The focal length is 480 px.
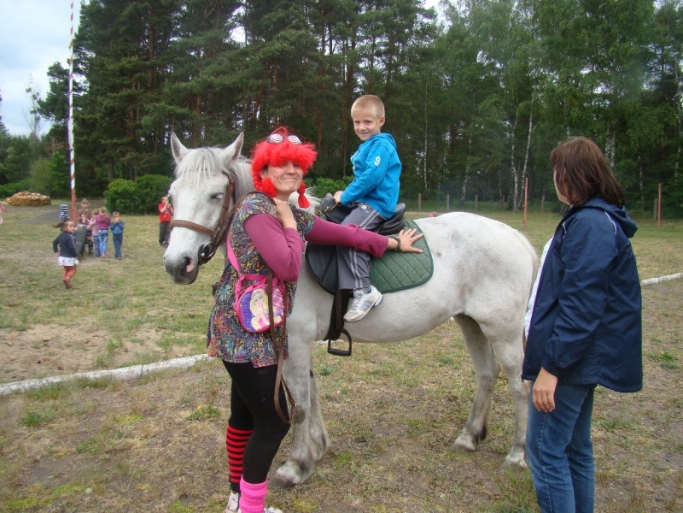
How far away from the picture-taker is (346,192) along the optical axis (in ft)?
10.9

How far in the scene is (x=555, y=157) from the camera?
7.36ft

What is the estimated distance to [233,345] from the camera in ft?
7.41

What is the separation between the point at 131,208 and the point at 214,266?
1787 cm

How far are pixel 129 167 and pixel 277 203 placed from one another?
3937 cm

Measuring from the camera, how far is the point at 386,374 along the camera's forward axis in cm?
541

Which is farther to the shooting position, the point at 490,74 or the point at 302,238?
the point at 490,74

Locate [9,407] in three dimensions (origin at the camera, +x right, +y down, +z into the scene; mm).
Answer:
(-3001, 1363, 4340)

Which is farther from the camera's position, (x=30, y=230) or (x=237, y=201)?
(x=30, y=230)

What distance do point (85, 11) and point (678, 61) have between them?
122 feet

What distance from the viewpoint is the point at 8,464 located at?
3.46m

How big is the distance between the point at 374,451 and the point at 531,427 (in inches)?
72.8

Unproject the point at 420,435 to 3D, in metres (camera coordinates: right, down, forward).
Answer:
(0.68, 1.53, 4.11)

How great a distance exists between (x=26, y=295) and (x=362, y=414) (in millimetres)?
7832

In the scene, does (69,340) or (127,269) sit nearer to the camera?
(69,340)

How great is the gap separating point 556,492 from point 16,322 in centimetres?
769

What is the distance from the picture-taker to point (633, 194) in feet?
100

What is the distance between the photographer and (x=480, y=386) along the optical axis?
3.92m

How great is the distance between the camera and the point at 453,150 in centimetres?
4334

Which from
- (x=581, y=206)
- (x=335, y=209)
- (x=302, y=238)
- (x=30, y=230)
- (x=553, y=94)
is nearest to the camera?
(x=581, y=206)

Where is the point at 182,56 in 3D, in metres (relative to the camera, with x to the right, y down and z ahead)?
(-10.23, -12.86, 30.81)

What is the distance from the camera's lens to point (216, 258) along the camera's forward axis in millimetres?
13180

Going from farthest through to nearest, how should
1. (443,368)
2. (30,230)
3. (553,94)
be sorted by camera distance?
(553,94) → (30,230) → (443,368)
